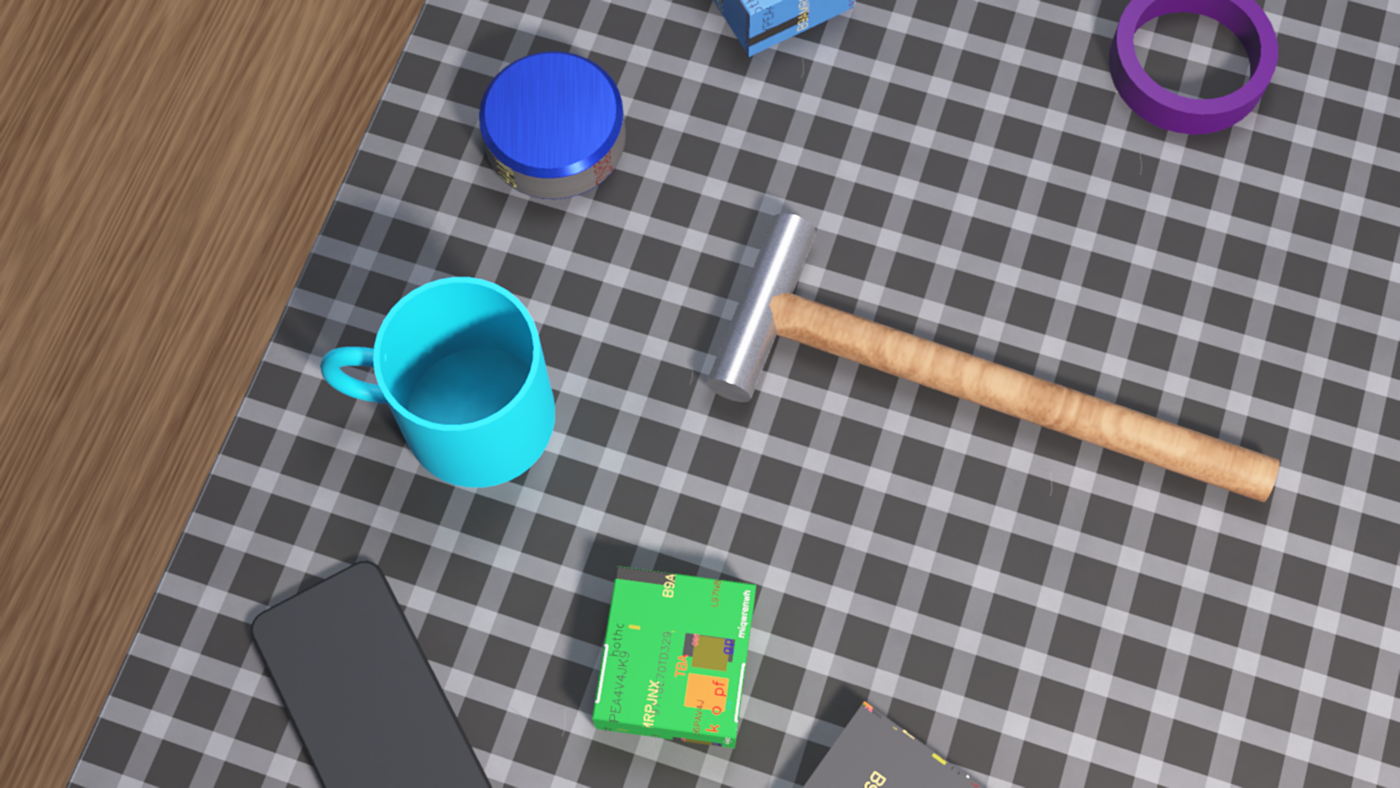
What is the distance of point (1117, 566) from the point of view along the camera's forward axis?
3.219 feet

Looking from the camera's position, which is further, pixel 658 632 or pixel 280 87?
pixel 280 87

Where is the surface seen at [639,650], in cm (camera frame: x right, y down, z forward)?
(-3.2, 13.4, 93.6)

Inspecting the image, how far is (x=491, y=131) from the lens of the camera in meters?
1.04

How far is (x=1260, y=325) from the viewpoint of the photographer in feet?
3.38

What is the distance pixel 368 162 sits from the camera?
42.36 inches

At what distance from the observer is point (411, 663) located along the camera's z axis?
958mm

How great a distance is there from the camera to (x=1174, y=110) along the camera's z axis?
1.06 m

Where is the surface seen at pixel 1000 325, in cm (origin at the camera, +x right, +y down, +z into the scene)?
(17.3, -4.0, 103.3)

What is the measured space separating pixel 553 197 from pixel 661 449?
0.554ft

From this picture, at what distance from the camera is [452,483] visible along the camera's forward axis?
1001mm

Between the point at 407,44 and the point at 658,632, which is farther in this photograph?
the point at 407,44

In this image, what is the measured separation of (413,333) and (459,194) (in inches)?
5.04

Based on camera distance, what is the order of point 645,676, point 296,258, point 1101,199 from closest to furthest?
point 645,676 < point 1101,199 < point 296,258

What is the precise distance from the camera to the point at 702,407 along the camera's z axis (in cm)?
101.7

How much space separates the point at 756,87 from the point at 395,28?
100.7 cm

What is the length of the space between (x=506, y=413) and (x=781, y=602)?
0.611 feet

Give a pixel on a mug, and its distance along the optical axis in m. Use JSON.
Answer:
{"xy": [458, 380], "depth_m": 1.020}
